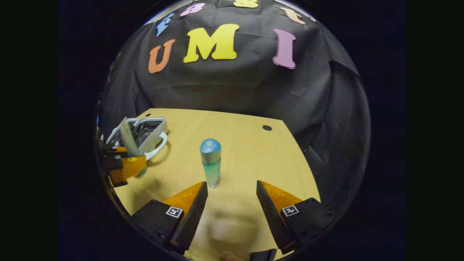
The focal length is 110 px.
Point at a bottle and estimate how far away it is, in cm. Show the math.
Pixel: (210, 147)
Endpoints: (202, 163), (220, 163)
Apparent size = 220 - 202 = 18 px
True size ≈ 3.6 cm
Distance = focal length * true size / apparent size = 110 * 3.6 / 18 = 22.0 cm
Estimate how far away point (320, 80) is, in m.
0.52
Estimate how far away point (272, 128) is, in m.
0.60
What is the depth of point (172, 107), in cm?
78.9
